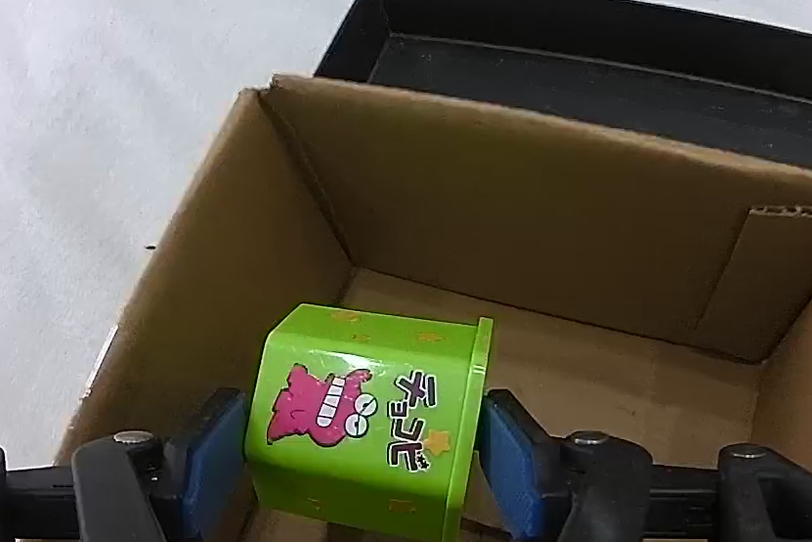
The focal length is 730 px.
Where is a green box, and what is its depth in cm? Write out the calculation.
Pixel: (362, 429)
Edges: (253, 399), (474, 435)
Size in the image = sqrt((474 - 253)**2 + (435 - 399)**2) = 224 px
Actual size ~ 4.1 cm
Distance = focal length * actual size / size in the image = 730 * 4.1 / 224 = 13.4 cm
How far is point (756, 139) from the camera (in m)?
0.248
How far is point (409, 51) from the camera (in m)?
0.307
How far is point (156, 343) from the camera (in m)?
0.161
